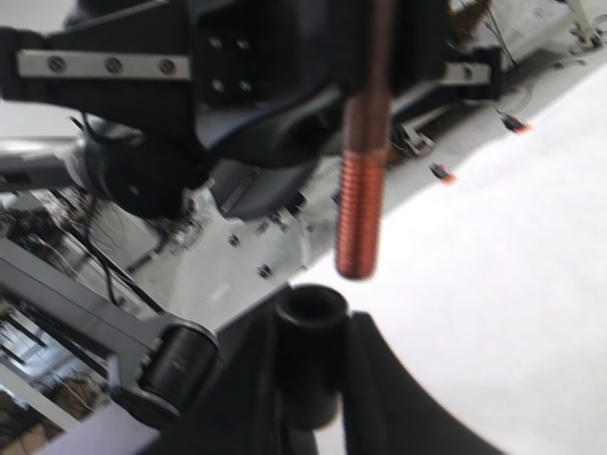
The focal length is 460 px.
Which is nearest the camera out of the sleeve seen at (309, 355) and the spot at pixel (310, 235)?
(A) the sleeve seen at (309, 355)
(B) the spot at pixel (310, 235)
(A) the sleeve seen at (309, 355)
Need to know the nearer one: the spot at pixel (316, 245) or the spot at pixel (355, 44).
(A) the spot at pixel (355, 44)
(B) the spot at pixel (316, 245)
(A) the spot at pixel (355, 44)
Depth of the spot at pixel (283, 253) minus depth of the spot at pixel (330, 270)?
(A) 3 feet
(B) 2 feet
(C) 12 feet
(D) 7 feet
(D) 7 feet
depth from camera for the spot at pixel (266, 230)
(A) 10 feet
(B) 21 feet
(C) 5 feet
(A) 10 feet
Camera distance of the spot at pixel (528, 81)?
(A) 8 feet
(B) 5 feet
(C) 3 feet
(A) 8 feet
